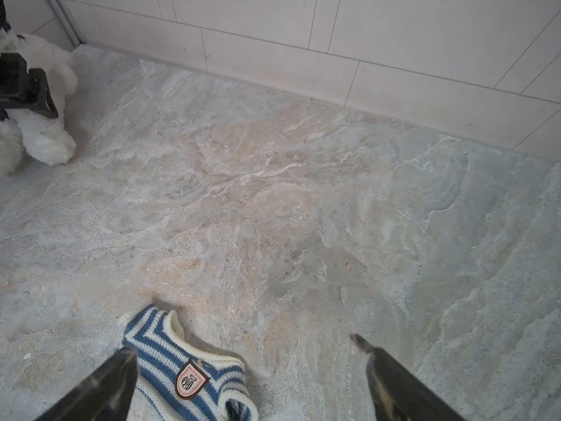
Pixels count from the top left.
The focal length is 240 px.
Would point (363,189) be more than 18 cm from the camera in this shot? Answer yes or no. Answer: Yes
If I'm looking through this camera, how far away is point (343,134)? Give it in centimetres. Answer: 47.9
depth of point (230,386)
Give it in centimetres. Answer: 24.8
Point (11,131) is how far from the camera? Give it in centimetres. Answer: 35.8
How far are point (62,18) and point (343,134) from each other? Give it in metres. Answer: 0.754
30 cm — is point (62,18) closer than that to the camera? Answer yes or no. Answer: No
